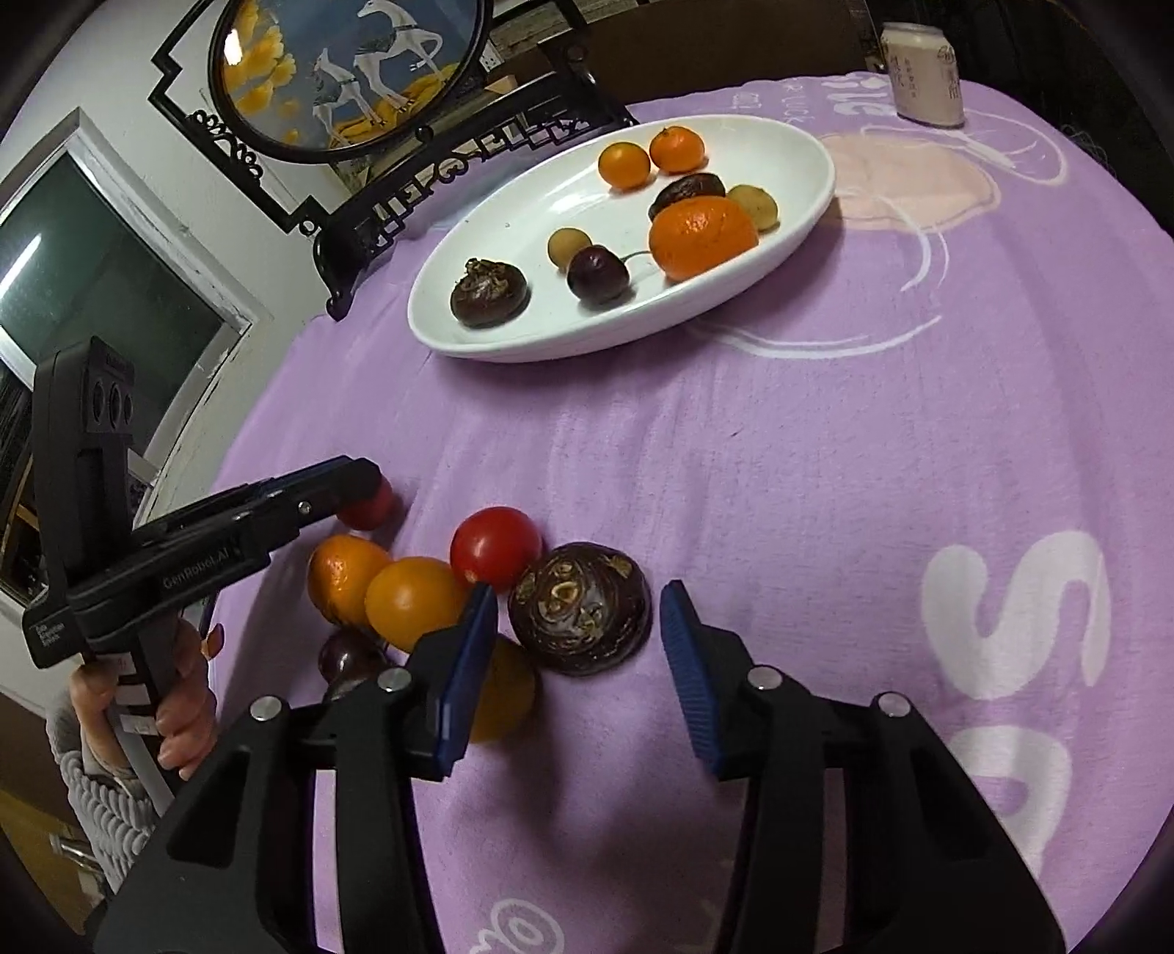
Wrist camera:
If the camera swivels sideways, in which direction, left or right, does the dark cherry at x=352, y=657 get centred before it is lost?
left
If a grasp were aimed at the exact centre of this view, on which side of the dark cherry at x=352, y=657 would the gripper close, left or right?
right
